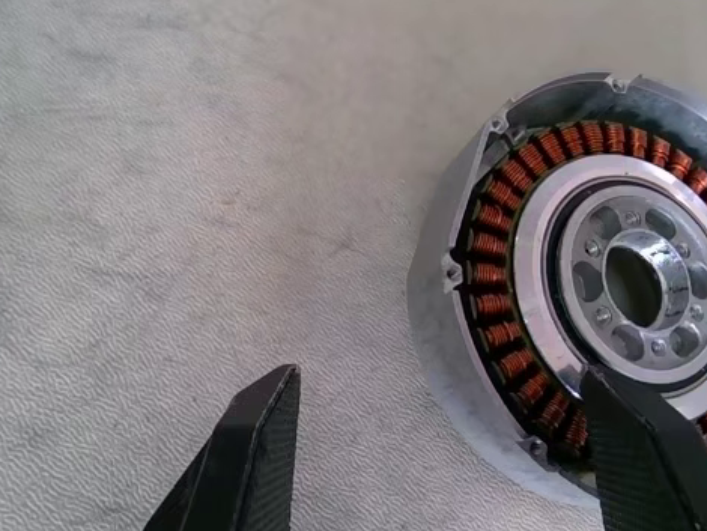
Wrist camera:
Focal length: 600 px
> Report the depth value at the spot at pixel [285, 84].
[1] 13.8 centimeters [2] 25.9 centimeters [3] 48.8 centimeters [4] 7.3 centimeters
1
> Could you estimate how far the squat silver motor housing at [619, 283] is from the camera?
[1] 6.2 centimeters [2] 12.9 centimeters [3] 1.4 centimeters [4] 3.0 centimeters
2
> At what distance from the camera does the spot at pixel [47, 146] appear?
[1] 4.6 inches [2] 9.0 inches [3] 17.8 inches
1
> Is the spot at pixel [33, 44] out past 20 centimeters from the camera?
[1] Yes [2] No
2
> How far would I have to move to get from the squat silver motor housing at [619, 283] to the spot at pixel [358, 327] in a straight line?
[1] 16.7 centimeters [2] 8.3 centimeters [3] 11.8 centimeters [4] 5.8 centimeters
4
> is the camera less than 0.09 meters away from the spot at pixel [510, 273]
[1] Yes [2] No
2
